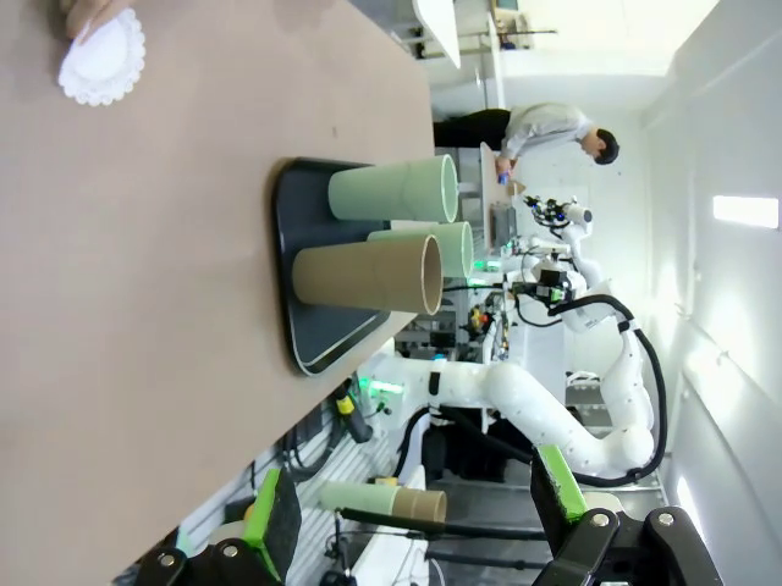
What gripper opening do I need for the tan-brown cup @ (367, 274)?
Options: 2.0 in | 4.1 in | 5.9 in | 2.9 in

2.9 in

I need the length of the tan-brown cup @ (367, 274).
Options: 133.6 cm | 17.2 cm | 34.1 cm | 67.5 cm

17.2 cm

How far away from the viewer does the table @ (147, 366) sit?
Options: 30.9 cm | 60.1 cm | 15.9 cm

30.9 cm

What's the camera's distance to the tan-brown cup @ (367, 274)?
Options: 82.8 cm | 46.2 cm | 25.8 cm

46.2 cm

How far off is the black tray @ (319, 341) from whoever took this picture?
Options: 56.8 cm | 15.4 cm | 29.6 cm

56.8 cm

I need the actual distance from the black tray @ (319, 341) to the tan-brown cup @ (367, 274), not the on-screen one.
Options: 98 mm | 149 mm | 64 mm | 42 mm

149 mm

